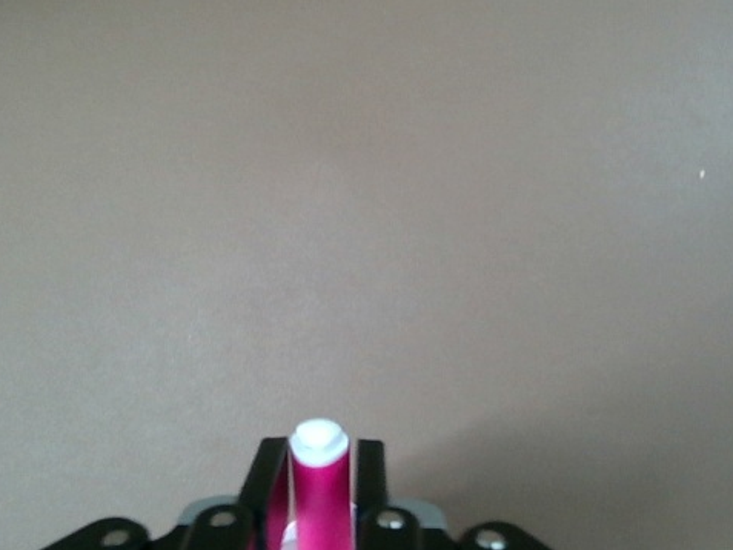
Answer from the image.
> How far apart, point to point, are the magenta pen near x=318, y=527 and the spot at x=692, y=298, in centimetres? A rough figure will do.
24cm.
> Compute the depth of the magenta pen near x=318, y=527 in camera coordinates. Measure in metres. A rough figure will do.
0.15m.
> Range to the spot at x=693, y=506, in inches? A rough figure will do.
11in.
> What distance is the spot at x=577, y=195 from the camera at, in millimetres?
316mm.
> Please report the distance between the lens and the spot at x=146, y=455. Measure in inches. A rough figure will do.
11in.
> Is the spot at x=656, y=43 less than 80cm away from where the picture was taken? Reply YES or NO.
YES.
